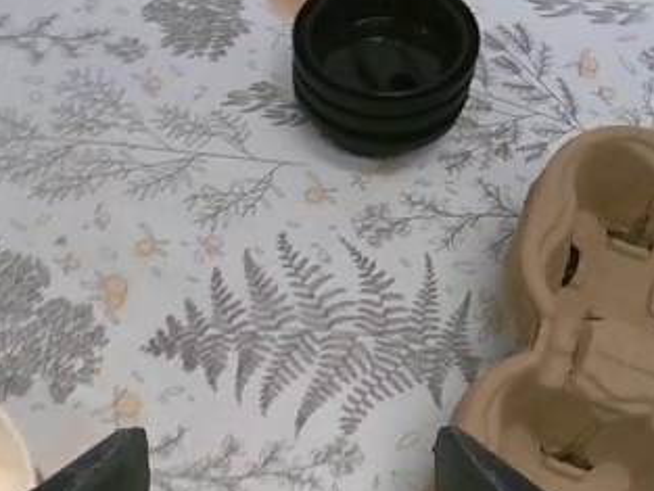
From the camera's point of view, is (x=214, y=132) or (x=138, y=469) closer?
(x=138, y=469)

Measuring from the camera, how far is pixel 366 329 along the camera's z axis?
1.279ft

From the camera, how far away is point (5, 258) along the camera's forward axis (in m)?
0.395

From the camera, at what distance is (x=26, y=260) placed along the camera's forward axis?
395 millimetres

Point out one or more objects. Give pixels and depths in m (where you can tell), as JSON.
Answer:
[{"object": "black lids", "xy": [385, 59], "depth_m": 0.423}, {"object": "cup carrier", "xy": [632, 314]}]

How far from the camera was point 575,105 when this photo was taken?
0.455 metres

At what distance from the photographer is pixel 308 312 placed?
39.2 centimetres

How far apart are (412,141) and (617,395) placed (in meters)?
0.160

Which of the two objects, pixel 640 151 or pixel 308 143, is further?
pixel 308 143

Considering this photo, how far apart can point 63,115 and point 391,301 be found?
0.196m

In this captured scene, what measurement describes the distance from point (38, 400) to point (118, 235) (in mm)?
90

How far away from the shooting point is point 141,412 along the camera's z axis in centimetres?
36.5

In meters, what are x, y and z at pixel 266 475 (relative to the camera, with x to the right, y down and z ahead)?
(-0.027, 0.102, 0.356)

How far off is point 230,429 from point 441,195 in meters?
0.160

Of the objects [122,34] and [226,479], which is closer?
[226,479]

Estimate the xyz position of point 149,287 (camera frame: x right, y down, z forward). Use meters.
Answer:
(-0.086, 0.020, 0.393)

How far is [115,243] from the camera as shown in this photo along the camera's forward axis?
1.318 feet

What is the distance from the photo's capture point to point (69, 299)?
387 mm
